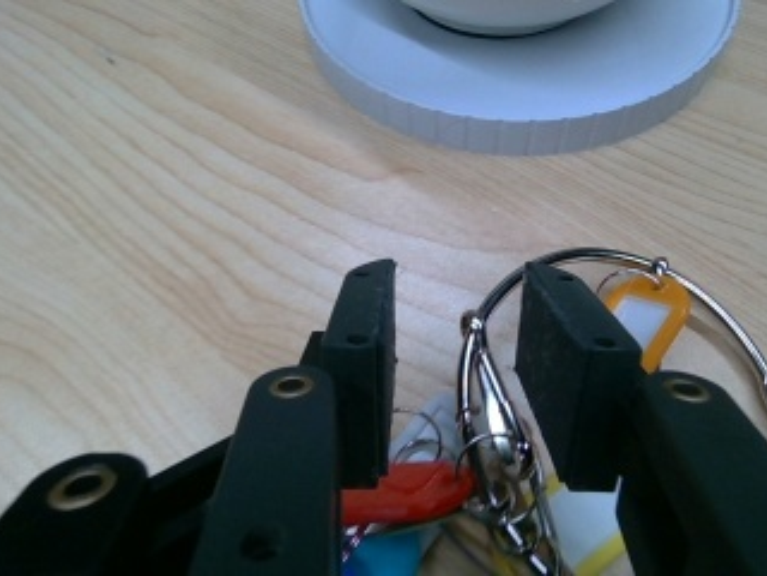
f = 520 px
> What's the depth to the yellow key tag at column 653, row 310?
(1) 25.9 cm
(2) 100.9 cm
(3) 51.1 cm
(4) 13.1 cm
4
